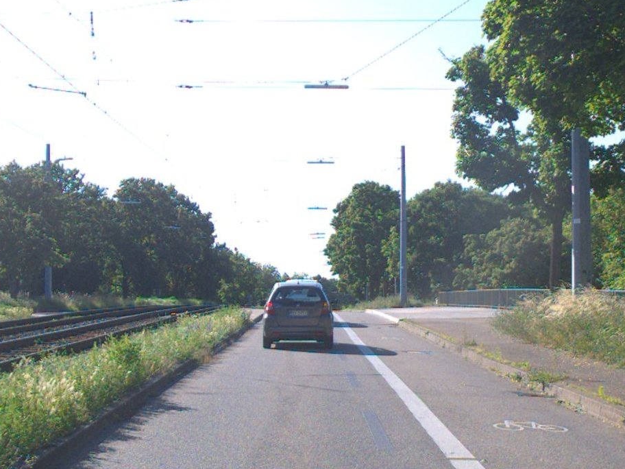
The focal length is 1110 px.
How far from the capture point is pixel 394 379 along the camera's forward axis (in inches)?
694

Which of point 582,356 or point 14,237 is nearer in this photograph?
point 582,356

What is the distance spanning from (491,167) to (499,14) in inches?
475

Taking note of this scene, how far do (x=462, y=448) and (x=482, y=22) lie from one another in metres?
9.52

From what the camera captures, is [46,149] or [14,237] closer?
[14,237]

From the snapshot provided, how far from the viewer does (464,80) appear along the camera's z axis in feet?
93.4

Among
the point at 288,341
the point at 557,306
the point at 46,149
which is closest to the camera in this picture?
the point at 557,306

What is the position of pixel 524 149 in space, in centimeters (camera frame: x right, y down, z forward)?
(620, -235, 3222)

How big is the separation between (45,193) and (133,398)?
61583mm

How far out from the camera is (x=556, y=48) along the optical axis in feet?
52.0

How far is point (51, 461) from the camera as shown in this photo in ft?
28.8

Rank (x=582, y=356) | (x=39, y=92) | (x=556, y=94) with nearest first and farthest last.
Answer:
(x=556, y=94)
(x=582, y=356)
(x=39, y=92)

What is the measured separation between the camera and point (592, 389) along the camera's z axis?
1453 cm

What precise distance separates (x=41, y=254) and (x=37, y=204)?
3042mm

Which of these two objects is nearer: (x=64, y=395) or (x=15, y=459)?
(x=15, y=459)

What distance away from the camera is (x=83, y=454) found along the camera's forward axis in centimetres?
974

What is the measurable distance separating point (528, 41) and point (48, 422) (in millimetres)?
11183

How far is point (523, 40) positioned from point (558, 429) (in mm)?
7137

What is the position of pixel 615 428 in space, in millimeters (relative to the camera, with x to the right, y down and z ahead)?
(3329, 2020, 12001)

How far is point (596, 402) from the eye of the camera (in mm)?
13398

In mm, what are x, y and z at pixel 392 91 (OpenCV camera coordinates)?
(1986, -3381, 27565)

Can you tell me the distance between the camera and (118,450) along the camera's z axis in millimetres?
10028

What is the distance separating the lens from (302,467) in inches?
357
